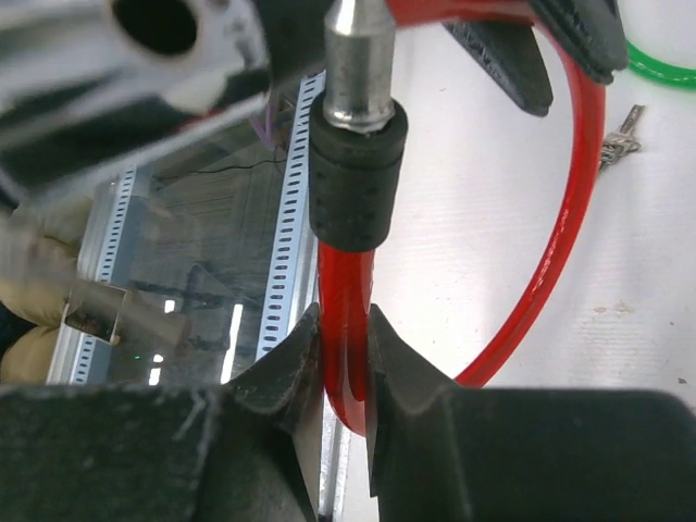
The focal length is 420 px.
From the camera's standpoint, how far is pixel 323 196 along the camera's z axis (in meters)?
0.067

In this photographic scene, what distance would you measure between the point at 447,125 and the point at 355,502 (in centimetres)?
34.1

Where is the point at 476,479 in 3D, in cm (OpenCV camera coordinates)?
(1.0, 1.6, 3.1)

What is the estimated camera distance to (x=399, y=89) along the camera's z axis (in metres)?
0.432

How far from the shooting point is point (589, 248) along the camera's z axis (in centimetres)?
30.2

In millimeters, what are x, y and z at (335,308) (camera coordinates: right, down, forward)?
(-3, 10, 96)

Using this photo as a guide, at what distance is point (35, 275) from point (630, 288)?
0.854 metres

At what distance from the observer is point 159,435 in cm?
3.3

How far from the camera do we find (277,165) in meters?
0.515

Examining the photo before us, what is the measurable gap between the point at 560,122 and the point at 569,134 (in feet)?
0.044

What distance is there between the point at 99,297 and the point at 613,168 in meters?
0.669

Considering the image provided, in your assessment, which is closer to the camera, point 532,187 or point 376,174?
point 376,174

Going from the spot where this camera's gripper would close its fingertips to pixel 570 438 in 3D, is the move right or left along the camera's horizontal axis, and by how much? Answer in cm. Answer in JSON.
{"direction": "right", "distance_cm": 1.9}

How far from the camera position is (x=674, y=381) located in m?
0.259

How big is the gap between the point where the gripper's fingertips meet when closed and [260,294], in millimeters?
335

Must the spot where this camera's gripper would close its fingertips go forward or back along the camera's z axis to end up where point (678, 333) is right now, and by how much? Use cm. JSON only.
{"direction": "forward", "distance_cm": 11.4}

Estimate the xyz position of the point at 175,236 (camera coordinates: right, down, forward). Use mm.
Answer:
(-244, -38, 591)

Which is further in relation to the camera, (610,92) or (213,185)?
(213,185)

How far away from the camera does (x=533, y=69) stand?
0.125 m

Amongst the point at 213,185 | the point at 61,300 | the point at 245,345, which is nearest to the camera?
the point at 245,345

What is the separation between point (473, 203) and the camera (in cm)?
35.8

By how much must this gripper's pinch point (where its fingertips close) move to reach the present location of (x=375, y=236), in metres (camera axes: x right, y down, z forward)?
(0.006, -0.022, -0.075)

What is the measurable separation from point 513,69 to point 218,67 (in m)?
0.089

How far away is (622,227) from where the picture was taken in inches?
11.59

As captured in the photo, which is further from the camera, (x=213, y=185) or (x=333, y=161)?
(x=213, y=185)

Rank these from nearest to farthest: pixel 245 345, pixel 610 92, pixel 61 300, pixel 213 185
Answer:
pixel 610 92
pixel 245 345
pixel 213 185
pixel 61 300

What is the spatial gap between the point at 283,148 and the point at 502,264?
304 millimetres
